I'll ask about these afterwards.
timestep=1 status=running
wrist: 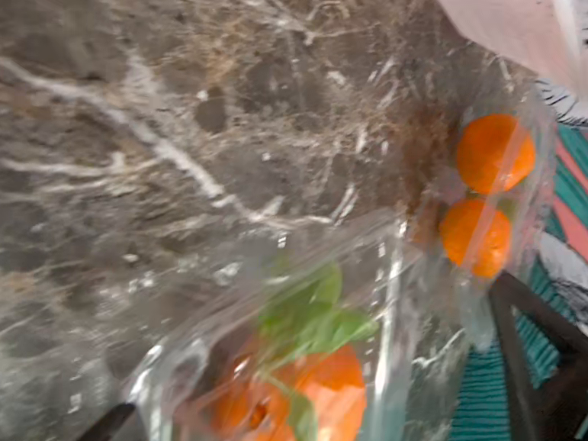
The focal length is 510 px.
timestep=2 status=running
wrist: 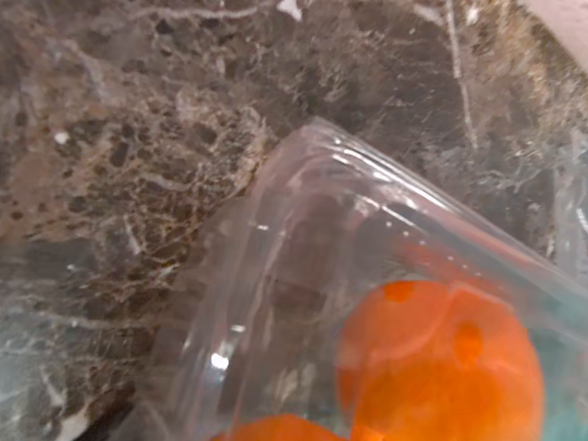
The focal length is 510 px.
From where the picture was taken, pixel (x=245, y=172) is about 0.16 m away.
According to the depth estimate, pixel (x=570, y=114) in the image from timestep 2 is 0.30 m from the camera.
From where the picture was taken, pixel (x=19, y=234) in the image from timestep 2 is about 0.13 m away.
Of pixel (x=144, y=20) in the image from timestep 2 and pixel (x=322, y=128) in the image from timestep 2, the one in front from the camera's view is pixel (x=144, y=20) in the image from timestep 2.
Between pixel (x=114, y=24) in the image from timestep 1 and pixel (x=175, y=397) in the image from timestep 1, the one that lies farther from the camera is pixel (x=175, y=397) in the image from timestep 1.
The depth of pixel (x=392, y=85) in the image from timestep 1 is 0.30 m.
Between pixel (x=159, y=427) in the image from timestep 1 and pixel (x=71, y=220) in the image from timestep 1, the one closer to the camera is pixel (x=71, y=220) in the image from timestep 1.
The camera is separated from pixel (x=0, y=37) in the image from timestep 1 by 0.14 m.
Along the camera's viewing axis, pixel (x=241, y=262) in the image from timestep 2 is 0.17 m out.
